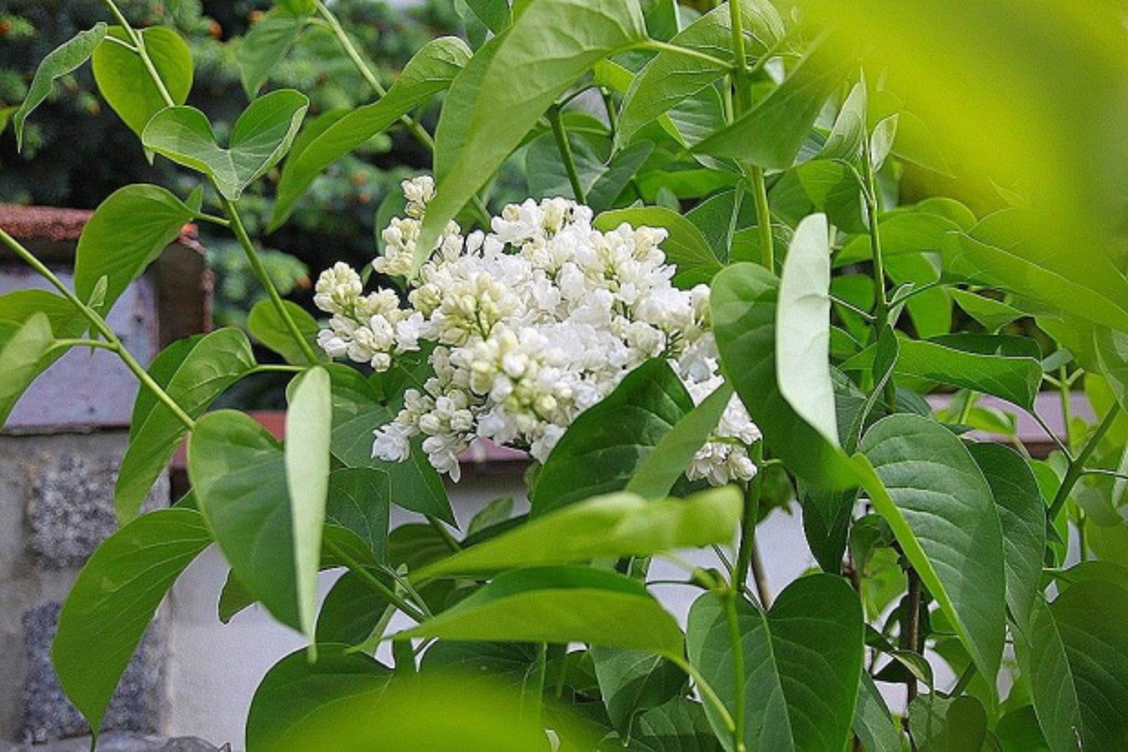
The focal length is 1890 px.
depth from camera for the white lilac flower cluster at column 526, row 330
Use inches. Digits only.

25.3

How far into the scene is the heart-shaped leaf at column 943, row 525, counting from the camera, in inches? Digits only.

27.4

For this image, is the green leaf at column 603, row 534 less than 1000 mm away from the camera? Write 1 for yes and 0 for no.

1

